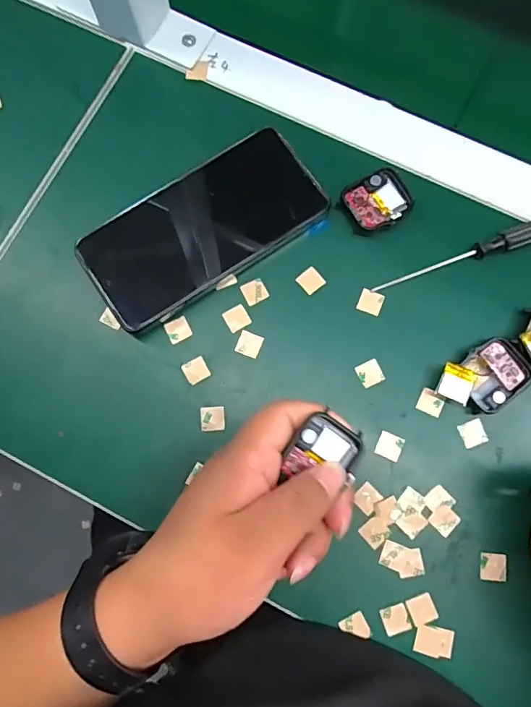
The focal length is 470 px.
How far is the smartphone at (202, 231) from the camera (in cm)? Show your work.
Opposite edges: (98, 293), (303, 165)
Physical size across the line of sight: about 16.4 cm
Size in pixels = sqrt((303 - 98)^2 + (293 - 165)^2) = 242 px
Depth = focal length * physical size / size in pixels = 470 * 16.4 / 242 = 31.9 cm
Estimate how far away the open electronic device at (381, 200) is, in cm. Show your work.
Opposite edges: (347, 216), (405, 185)
Physical size across the line of sight: about 4.5 cm
Size in pixels = sqrt((405 - 347)^2 + (216 - 185)^2) = 66 px
Depth = focal length * physical size / size in pixels = 470 * 4.5 / 66 = 32.0 cm
